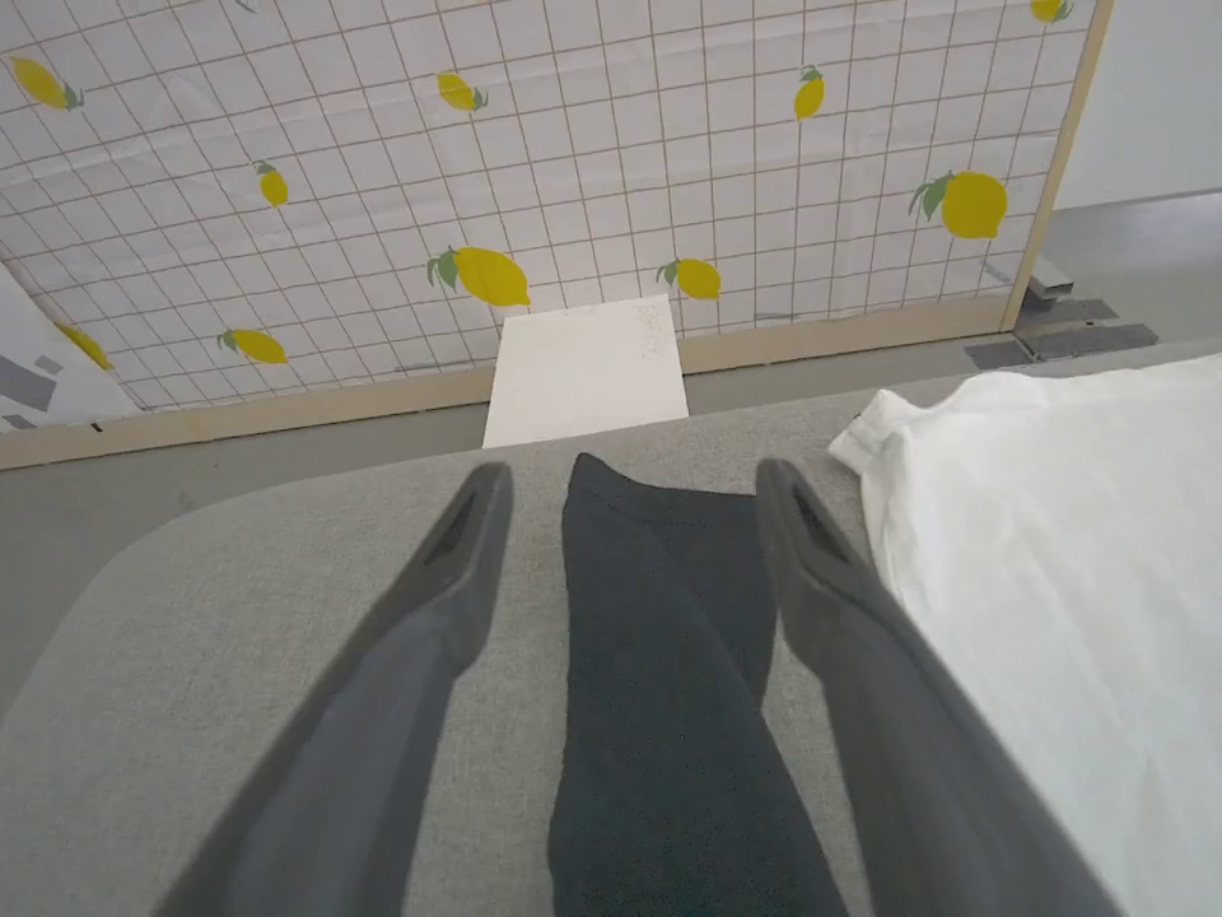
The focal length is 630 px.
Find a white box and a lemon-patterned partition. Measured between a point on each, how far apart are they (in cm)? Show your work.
White box: pixel (588, 368), depth ≈ 74.3 cm
Lemon-patterned partition: pixel (564, 164), depth ≈ 70.1 cm
Gap in the image plane ≈ 22.6 cm
Depth gap = 74.3 − 70.1 = 4.2 cm
Total distance = √(gap in the image plane² + depth gap²) = √(22.6² + 4.2²) = 23.0 cm
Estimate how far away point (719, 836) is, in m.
0.18
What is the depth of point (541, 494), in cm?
31.0
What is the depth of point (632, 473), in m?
0.31
